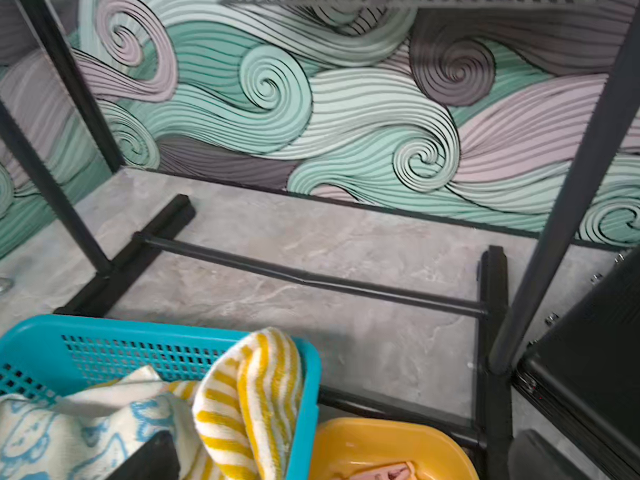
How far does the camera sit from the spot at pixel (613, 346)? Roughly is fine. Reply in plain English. The depth of the spot at pixel (613, 346) is 14 in.
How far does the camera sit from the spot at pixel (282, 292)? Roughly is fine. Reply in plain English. The depth of the spot at pixel (282, 292) is 22 in.
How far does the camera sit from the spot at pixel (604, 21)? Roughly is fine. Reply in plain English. The depth of the spot at pixel (604, 21) is 17 in.
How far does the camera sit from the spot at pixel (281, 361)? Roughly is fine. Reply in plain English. The depth of the spot at pixel (281, 361) is 13 in.
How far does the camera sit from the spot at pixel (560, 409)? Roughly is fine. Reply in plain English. The depth of the spot at pixel (560, 409) is 14 in.
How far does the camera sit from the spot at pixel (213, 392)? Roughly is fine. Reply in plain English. The depth of the spot at pixel (213, 392) is 12 in.
